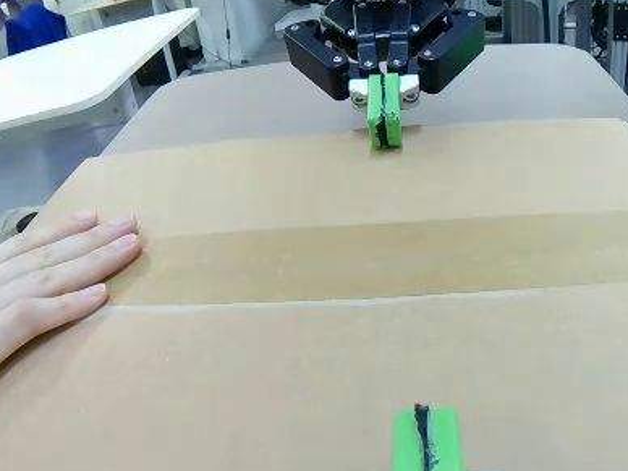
1. Tell me the distance from the camera to the box near x=392, y=352.
Its depth is about 19.8 cm.
2. Tell me the distance from the camera to the spot at pixel x=144, y=316.
Its depth is about 23.7 cm.
3. Tell me the distance from the camera to the spot at pixel x=538, y=182.
Its depth is about 26.8 cm.
4. Tell me the distance from the camera to the spot at pixel x=26, y=395.
Its depth is about 21.0 cm.
5. Tell me the distance from the camera to the spot at pixel x=429, y=235.
Its depth is about 24.8 cm.
6. Tell me the distance from the camera to the spot at pixel x=619, y=70.
Its depth is about 199.4 cm.
